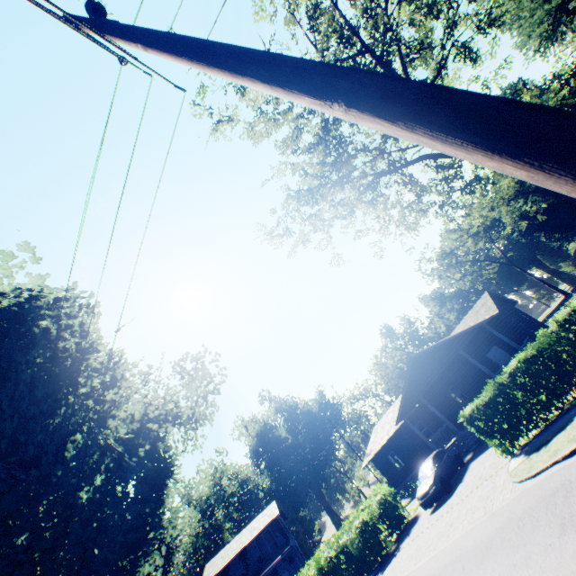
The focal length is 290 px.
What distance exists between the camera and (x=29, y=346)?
9867 mm

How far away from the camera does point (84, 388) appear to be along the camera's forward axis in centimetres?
1157

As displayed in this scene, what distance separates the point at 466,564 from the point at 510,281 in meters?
84.6

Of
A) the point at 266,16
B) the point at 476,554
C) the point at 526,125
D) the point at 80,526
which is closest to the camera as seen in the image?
the point at 526,125

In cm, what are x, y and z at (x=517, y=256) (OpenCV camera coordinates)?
(6013, -812, 7531)

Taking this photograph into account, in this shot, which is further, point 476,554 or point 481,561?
point 476,554

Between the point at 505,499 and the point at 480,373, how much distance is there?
1751cm

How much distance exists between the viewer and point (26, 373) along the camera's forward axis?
907 cm

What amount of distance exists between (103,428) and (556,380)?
59.5 ft

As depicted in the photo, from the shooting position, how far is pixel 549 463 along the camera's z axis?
8.49 metres

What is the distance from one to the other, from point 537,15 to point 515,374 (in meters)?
51.6

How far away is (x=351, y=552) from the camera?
17703 millimetres

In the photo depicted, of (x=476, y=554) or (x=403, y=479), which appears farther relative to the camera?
(x=403, y=479)

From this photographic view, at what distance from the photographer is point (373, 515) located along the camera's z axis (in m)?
18.6

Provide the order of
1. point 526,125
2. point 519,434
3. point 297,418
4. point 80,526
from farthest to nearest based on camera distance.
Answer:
point 297,418 → point 80,526 → point 519,434 → point 526,125

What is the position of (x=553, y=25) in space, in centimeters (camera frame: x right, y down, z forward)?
(3385, -3339, 3666)

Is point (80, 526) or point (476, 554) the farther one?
point (80, 526)

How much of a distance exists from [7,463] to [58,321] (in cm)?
585

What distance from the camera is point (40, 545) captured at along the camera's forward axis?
12242 mm

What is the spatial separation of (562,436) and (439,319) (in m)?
74.0

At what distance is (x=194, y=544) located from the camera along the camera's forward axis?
224ft

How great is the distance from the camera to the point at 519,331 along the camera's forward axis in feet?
73.3

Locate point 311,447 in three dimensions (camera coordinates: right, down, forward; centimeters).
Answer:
(639, 4278, 7712)
